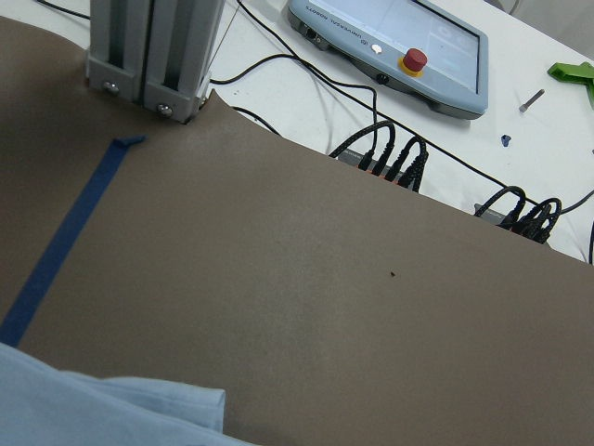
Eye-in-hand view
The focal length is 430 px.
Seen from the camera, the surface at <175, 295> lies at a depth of 22.3 cm.
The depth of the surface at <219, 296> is 23.1 cm.
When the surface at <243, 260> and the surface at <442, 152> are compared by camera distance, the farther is the surface at <442, 152>.
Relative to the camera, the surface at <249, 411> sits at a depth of 20.8 cm.
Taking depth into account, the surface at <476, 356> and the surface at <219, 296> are 16.9 cm apart.
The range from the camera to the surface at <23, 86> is 25.1 cm.
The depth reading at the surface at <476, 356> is 27.5 cm.
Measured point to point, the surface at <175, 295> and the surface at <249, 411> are 6.8 cm apart.
